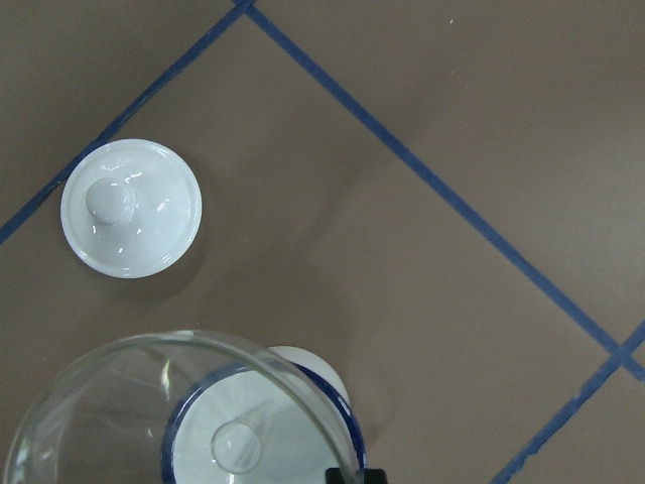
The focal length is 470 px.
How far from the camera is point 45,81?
388 millimetres

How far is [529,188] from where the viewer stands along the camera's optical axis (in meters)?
0.359

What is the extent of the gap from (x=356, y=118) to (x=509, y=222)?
143 millimetres

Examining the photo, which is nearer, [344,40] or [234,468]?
[234,468]

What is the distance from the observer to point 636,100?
361 millimetres

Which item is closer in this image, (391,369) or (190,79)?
(391,369)

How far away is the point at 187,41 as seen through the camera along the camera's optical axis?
1.259ft

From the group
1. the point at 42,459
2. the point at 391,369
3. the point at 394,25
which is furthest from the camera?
the point at 394,25

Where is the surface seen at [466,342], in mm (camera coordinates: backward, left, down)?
(-352, -108, 74)

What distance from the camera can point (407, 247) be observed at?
0.360m

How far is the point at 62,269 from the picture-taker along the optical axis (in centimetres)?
37.3

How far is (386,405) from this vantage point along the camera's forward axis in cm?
35.1

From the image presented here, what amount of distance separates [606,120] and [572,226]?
87 mm

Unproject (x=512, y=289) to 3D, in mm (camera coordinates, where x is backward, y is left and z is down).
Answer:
(-354, -144, 35)

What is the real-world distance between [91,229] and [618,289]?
0.396 metres

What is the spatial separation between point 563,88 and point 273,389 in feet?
1.051

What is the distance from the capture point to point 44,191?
378 millimetres

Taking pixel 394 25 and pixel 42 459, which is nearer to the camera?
pixel 42 459

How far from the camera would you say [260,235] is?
14.45 inches

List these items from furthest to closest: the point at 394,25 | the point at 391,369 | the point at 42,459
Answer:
the point at 394,25 > the point at 391,369 > the point at 42,459

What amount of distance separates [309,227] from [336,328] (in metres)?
0.080

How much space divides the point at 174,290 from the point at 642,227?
0.361 m

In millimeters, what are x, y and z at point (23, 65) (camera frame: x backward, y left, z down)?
(-390, 251, -150)
